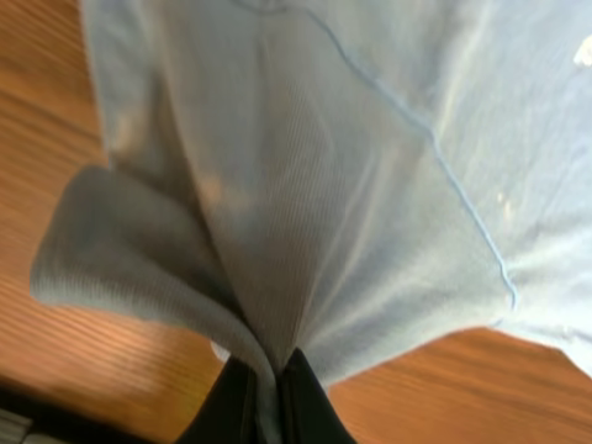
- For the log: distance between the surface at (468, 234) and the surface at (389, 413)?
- Roughly 14.0cm in a straight line.
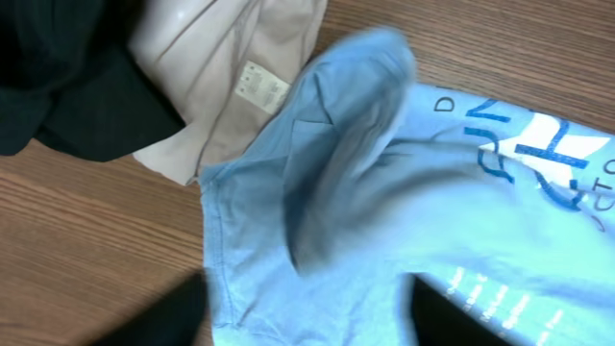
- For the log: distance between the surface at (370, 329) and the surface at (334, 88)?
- Roughly 22.1cm in a straight line.
